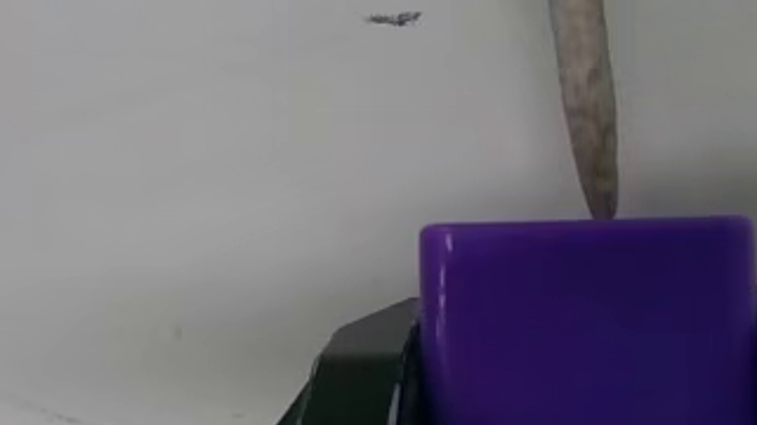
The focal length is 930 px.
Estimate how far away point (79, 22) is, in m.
0.106
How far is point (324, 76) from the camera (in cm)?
10.4
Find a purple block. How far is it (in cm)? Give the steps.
Position in the image: (590, 386)
Edge pixels: (429, 396), (754, 388)
Apparent span = √((754 - 429)² + (396 - 388)²) = 325 px
Physical span ≈ 2.7 cm
Depth = focal length · physical span / apparent span = 930 · 2.7 / 325 = 7.7 cm
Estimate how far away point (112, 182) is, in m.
0.104
